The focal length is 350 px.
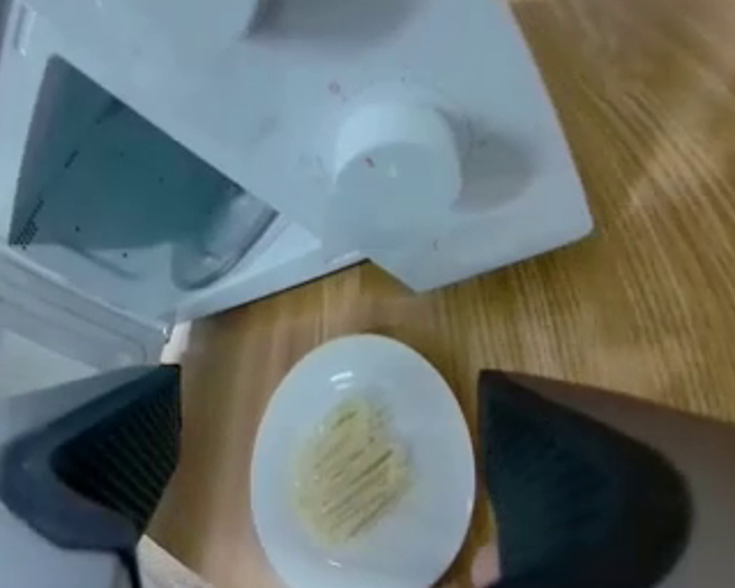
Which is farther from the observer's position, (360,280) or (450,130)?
(360,280)

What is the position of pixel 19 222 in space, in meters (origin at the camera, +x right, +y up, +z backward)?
(-0.322, 0.048, -0.228)

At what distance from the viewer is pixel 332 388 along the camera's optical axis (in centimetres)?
22.9

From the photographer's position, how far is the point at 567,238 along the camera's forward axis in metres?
0.150

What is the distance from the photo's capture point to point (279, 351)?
28.1 cm

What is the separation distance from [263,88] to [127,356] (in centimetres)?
38.1

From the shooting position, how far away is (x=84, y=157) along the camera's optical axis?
31.8 cm

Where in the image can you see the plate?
[392, 554]

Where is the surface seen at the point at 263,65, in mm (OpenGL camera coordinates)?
(-27, 59, -75)

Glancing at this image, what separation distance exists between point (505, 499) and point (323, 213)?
110 mm

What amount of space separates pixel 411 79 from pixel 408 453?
0.566 ft

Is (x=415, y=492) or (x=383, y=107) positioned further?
(x=415, y=492)

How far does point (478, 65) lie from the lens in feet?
0.256

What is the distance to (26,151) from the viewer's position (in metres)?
0.140

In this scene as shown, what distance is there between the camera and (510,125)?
3.76 inches

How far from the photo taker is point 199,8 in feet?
0.162

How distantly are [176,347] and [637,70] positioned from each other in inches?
19.83

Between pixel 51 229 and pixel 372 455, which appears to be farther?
pixel 51 229
